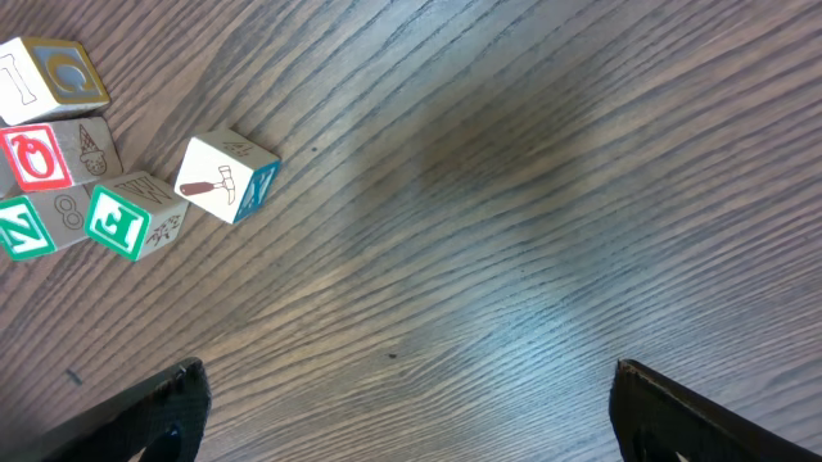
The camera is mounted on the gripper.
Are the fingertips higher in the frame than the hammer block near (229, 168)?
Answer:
Nope.
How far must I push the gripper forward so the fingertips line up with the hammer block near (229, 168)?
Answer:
10.1 cm.
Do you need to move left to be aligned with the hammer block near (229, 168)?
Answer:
Yep.
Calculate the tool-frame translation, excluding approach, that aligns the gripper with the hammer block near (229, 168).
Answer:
Left 7.7 cm and up 2.1 cm.
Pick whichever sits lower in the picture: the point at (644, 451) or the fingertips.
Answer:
The point at (644, 451).
